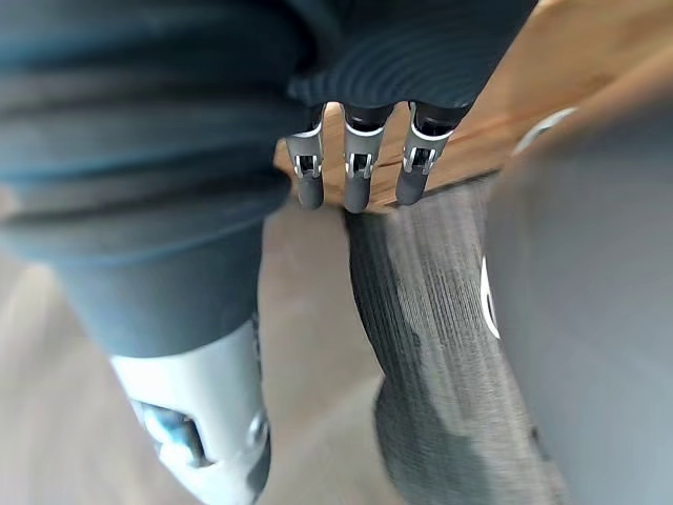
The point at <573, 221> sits 16.3 cm from the camera.
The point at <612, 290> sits 14.8 cm from the camera.
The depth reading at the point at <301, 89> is 7.0 cm.
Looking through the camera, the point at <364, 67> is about 6.8 cm away.
